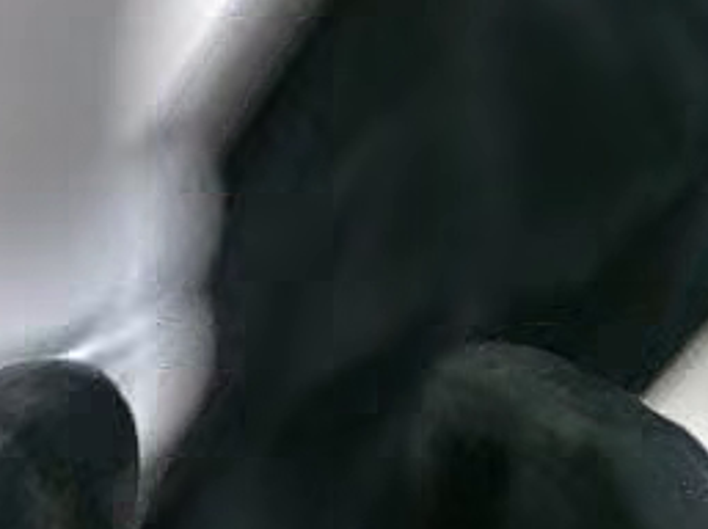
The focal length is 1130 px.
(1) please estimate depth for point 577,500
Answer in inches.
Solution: The camera is 2.9 inches from point 577,500.
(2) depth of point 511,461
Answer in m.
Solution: Roughly 0.083 meters.
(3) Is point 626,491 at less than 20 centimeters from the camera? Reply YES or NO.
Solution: YES
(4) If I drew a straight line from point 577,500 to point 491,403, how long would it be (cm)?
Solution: Approximately 1.4 centimeters.
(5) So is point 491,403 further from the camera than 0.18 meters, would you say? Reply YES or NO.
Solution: NO
